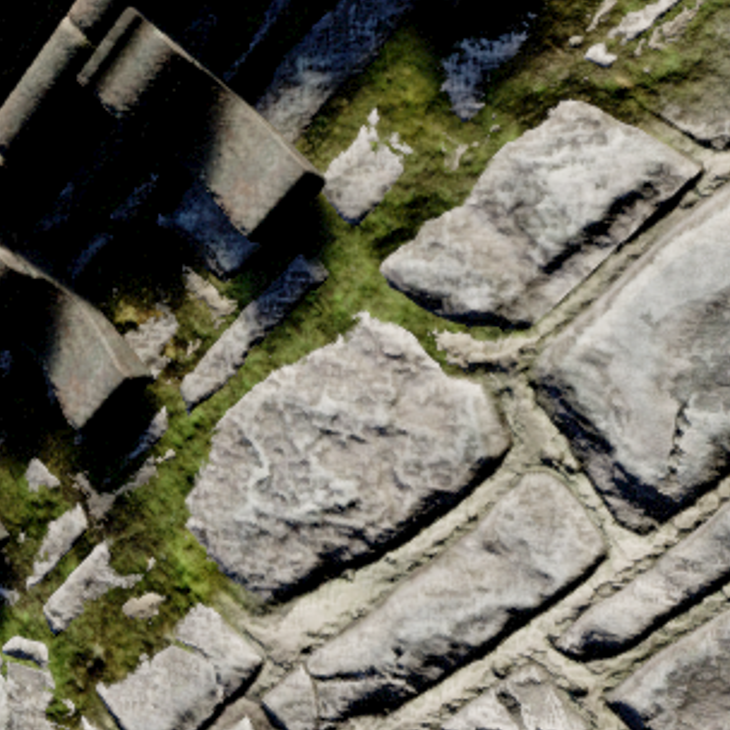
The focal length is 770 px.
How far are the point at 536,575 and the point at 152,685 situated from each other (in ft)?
4.99

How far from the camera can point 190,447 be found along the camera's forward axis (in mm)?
2870

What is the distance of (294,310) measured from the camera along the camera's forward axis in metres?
2.72

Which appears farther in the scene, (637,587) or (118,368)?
(118,368)

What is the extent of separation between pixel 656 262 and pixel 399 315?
0.77m

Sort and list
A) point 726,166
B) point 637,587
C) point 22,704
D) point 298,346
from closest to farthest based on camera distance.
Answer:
point 726,166
point 637,587
point 298,346
point 22,704

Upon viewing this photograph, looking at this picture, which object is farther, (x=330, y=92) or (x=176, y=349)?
(x=176, y=349)

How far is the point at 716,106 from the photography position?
2.34 metres

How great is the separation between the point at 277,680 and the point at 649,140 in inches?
85.7

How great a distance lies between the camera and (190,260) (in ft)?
9.22

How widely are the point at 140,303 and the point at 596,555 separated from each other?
1.78 m

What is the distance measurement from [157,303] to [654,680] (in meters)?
2.01

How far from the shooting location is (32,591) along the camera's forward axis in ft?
10.2

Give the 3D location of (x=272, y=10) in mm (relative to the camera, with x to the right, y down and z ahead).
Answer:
(-342, -1283, 2651)

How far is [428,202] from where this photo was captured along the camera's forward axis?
257cm

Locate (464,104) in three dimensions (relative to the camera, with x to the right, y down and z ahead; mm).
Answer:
(304, -854, 2513)

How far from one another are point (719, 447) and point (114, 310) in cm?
208

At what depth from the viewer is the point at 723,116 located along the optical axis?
92.2 inches

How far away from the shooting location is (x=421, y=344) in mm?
2615

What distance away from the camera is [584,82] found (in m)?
2.42

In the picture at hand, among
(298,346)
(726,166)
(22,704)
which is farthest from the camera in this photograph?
(22,704)

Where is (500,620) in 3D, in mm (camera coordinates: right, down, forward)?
(395, 792, 2624)

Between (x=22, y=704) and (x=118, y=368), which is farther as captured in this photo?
(x=22, y=704)
